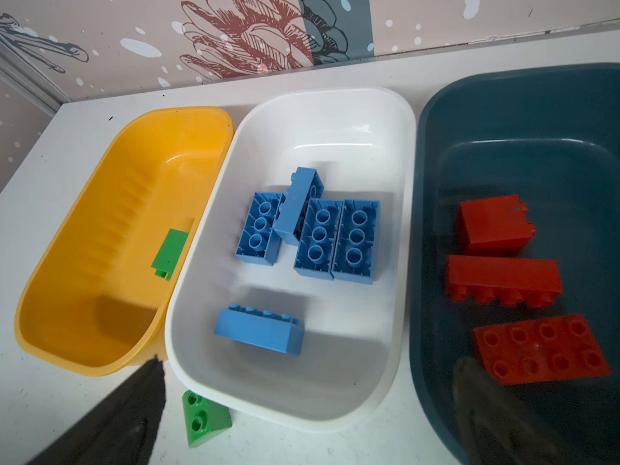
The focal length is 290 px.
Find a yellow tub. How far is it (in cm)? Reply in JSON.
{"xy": [95, 296], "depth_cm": 31.4}
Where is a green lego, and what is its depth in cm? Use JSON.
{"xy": [205, 415], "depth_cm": 20.9}
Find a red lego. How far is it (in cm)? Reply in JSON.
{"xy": [543, 350], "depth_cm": 17.7}
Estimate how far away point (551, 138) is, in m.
0.246
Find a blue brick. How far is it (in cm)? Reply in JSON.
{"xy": [274, 332], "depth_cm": 21.4}
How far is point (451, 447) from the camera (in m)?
0.136
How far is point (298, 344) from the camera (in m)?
0.227
